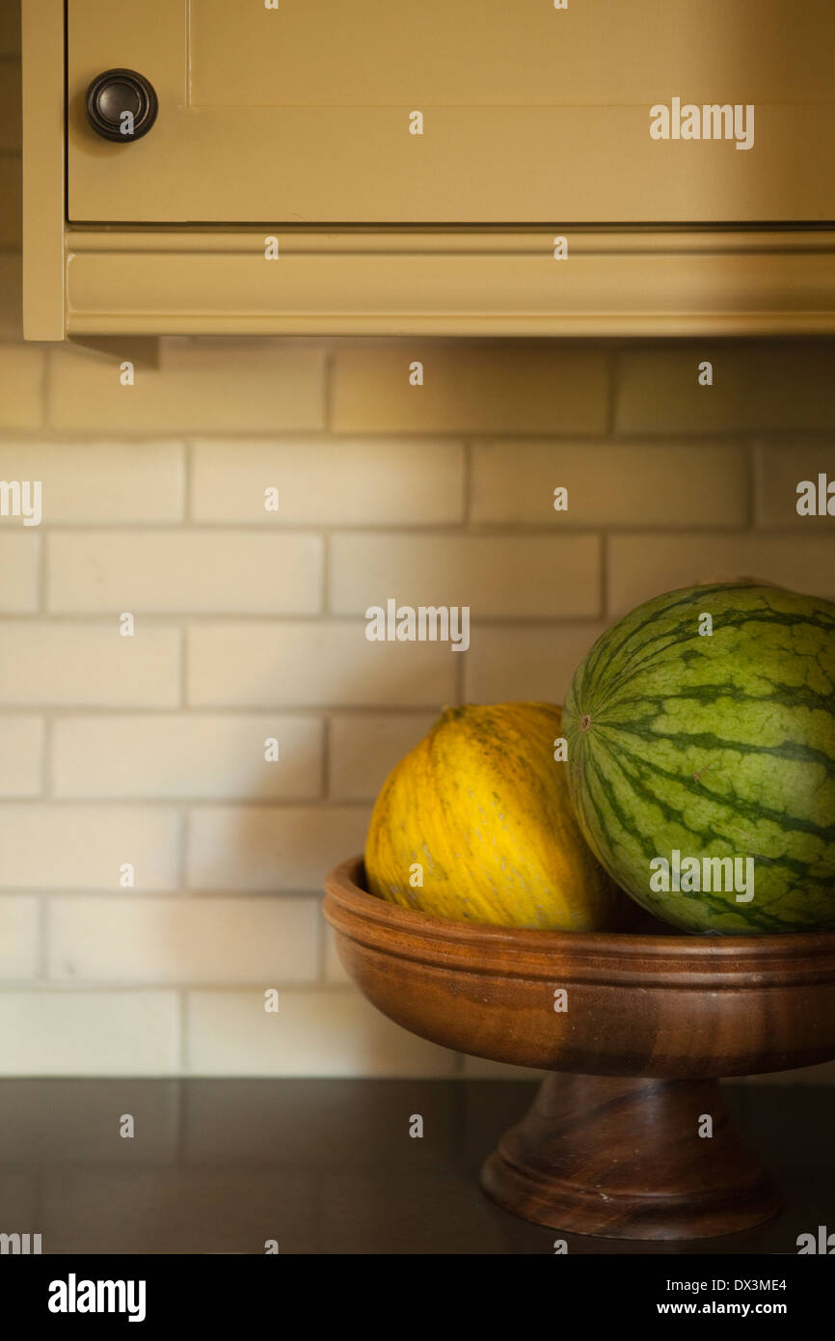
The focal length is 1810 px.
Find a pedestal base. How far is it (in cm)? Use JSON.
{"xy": [629, 1161], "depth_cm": 90.4}
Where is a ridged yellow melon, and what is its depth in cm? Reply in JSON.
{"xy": [487, 826], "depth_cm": 89.4}
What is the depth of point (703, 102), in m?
0.896
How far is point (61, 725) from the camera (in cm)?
112.9
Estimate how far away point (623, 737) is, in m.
0.840
